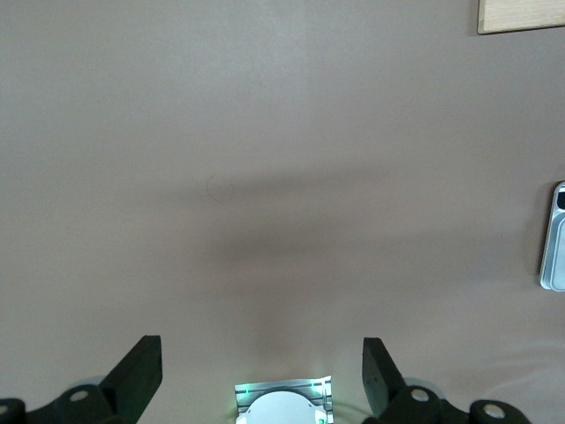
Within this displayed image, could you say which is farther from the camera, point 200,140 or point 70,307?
point 70,307

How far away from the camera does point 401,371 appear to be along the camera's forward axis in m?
0.69

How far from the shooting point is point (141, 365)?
130mm

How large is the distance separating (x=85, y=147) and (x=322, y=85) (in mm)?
377

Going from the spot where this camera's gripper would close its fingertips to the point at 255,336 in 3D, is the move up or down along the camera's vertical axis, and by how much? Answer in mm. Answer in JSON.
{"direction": "down", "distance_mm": 169}

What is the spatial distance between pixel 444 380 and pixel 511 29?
647 millimetres

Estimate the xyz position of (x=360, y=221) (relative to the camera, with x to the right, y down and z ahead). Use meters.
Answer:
(0.128, 0.009, 0.583)

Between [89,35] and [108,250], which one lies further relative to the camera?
[108,250]

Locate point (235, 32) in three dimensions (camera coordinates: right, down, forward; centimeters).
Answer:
(-7.1, -26.0, 48.2)

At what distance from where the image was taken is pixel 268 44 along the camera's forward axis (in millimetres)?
489

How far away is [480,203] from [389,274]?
0.643 ft

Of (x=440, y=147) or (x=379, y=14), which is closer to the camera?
(x=379, y=14)

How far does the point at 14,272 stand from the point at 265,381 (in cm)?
50.0

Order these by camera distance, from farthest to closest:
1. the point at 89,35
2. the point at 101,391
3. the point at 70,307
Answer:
the point at 70,307, the point at 89,35, the point at 101,391

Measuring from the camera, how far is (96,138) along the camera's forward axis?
522 millimetres

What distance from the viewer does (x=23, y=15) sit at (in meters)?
0.47

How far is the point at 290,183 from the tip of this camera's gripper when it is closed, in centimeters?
41.0

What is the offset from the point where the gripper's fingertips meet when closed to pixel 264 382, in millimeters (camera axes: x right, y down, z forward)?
(-32, 274, 525)

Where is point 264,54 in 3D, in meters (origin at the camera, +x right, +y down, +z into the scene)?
(-0.030, -0.233, 0.493)

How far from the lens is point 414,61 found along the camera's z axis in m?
0.50

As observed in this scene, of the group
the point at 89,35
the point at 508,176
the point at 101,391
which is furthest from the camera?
the point at 508,176

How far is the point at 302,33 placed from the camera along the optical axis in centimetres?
48.6

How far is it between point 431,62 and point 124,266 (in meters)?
0.60

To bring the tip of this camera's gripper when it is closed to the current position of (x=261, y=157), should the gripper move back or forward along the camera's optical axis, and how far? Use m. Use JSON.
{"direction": "forward", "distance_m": 0.377}

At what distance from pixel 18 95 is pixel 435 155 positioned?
641mm

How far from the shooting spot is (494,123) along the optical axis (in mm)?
537

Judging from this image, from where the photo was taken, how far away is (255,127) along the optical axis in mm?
526
